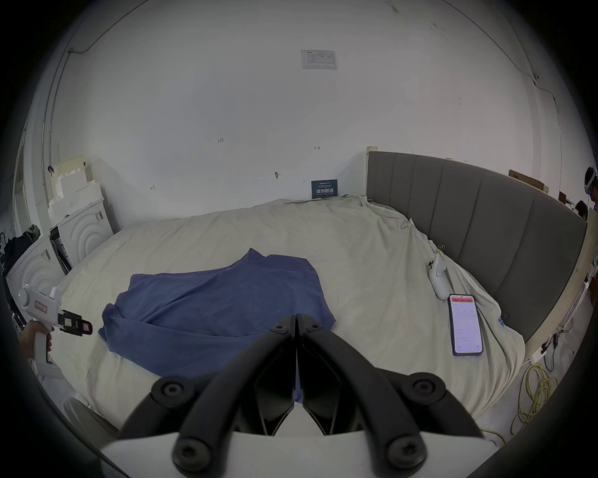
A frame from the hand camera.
the spot at pixel (208, 347) depth (from camera):
11.1 inches
the spot at pixel (395, 157) z-depth:
26.7 inches
point-to-point distance the spot at pixel (329, 342)–the spot at pixel (433, 364):
12.5 inches
real distance the spot at pixel (193, 101) to the spot at pixel (208, 347):
52.4 inches
